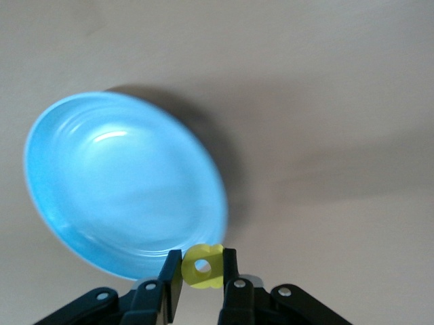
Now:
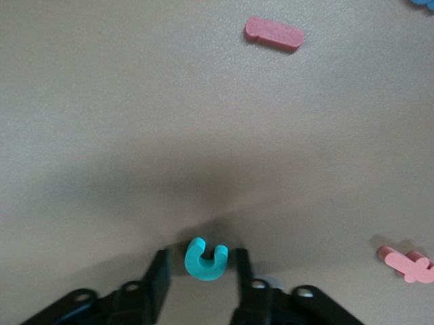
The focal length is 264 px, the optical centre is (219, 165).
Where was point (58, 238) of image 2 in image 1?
out of view
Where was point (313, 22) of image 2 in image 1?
out of view
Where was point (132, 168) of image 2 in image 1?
out of view
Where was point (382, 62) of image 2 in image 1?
out of view
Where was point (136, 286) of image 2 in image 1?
on the gripper
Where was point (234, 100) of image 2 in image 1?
out of view
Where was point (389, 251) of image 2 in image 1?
out of view
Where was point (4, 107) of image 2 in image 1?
out of view
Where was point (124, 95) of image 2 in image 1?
out of view
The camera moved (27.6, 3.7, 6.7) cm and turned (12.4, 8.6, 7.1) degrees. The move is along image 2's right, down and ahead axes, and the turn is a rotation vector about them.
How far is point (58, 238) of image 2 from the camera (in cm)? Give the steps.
Match in image 1: out of view, so can't triangulate
Estimated depth ~ 15.7 cm
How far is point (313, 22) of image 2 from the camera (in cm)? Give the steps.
Match in image 1: out of view, so can't triangulate
Estimated depth ~ 12.8 cm
